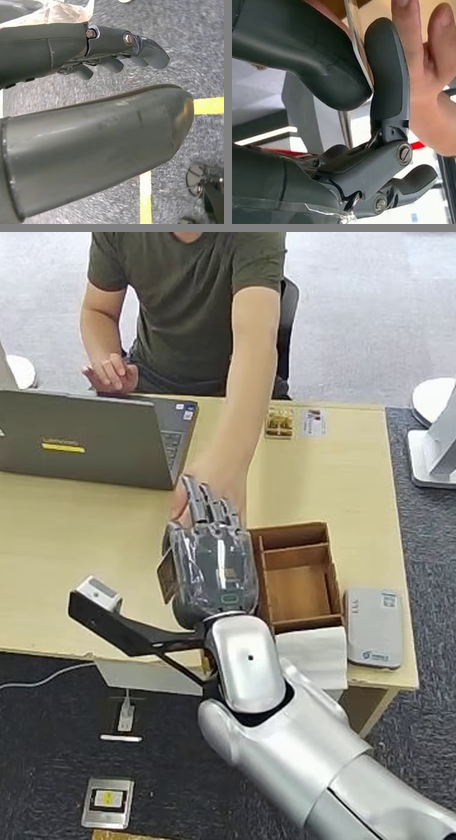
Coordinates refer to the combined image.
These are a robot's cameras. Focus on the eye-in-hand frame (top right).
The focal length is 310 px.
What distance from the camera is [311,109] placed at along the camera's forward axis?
144.7cm

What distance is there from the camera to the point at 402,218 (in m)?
3.77

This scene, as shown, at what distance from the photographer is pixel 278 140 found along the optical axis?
3.52 metres

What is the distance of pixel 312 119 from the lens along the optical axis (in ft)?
4.70

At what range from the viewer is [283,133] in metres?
3.50

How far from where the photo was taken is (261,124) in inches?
144.66

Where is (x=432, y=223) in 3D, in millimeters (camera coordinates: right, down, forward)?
(1061, 1318, 3564)

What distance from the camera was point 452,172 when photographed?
3.48 meters

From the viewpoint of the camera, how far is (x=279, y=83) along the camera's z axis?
2.77 meters

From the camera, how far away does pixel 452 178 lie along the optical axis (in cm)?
347.6

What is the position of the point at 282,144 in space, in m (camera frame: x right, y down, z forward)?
(-0.663, 0.355, 3.485)
